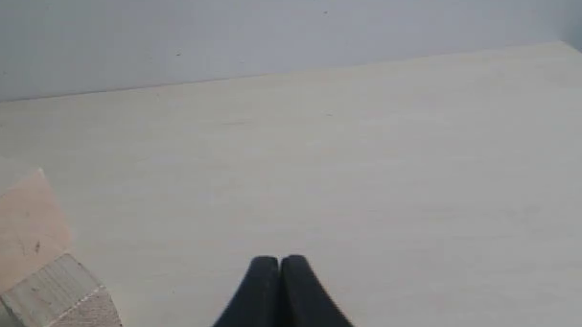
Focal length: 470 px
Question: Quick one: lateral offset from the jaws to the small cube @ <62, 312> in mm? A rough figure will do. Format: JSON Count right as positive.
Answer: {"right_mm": -130}

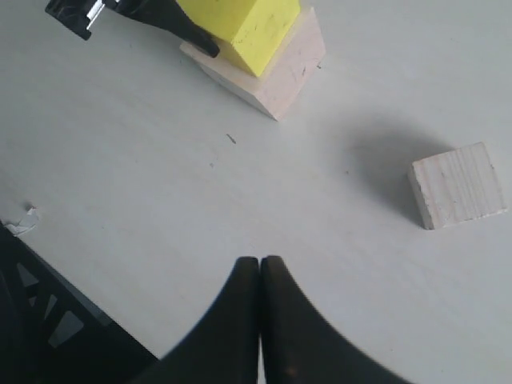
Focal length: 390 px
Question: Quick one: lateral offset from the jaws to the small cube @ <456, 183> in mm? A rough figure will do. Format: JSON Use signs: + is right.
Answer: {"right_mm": 141}

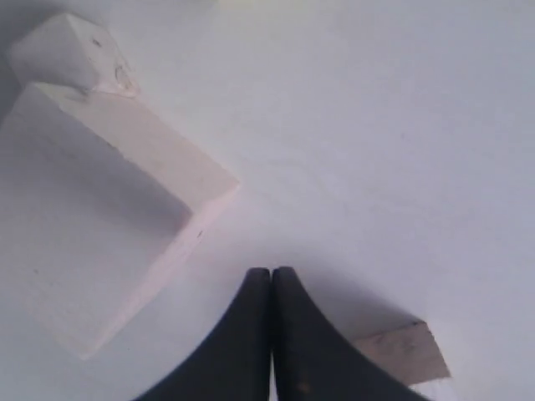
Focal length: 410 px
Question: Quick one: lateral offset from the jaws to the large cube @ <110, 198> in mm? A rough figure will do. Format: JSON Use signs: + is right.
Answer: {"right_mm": -57}

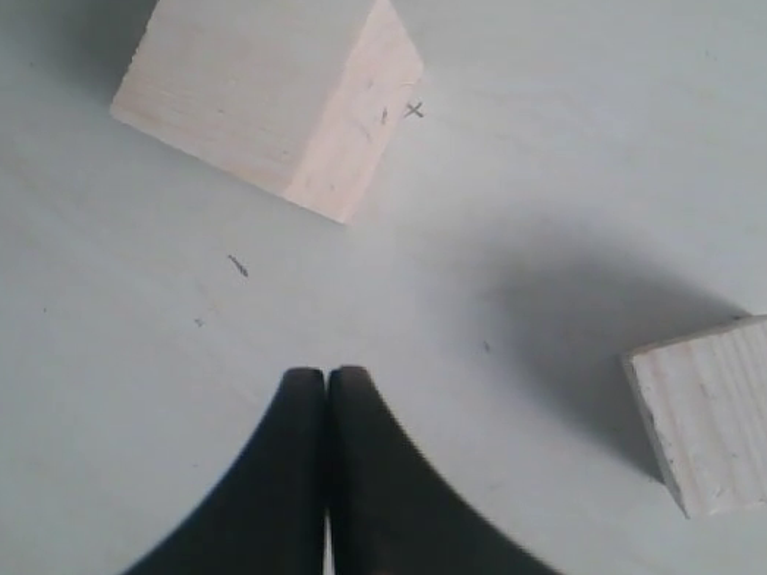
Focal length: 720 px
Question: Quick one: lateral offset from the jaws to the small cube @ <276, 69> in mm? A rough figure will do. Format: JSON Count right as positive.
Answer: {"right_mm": -14}

